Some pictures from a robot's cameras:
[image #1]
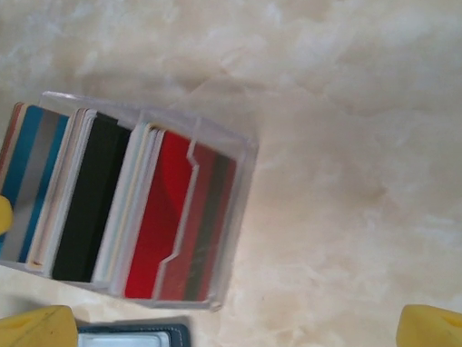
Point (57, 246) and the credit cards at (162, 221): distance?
5.3 cm
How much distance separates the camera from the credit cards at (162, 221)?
18.0 cm
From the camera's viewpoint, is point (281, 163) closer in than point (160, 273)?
no
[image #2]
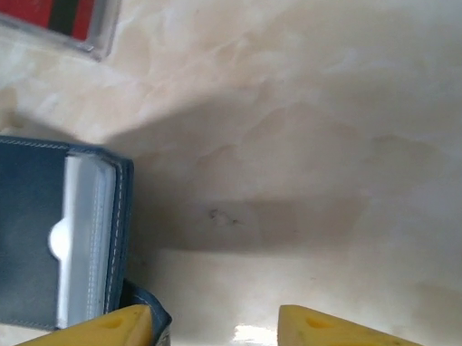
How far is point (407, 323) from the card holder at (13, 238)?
18.7 cm
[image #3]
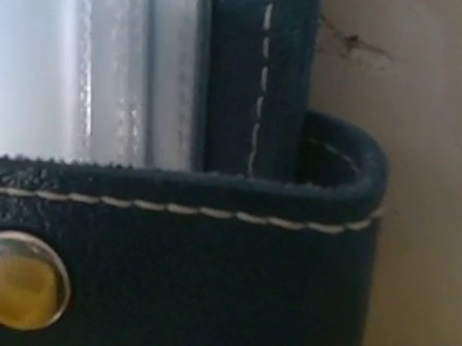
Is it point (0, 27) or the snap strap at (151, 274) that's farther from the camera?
point (0, 27)
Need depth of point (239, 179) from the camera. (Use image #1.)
22.0 cm
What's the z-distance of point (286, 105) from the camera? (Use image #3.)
7.0 cm
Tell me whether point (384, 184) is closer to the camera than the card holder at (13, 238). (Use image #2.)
yes
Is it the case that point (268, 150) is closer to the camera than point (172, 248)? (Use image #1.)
no
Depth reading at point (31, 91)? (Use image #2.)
19.8 cm
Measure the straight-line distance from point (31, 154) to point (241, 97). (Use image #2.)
11.3 cm
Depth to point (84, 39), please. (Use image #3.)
7.3 cm
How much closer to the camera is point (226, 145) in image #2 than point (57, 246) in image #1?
2.8 cm
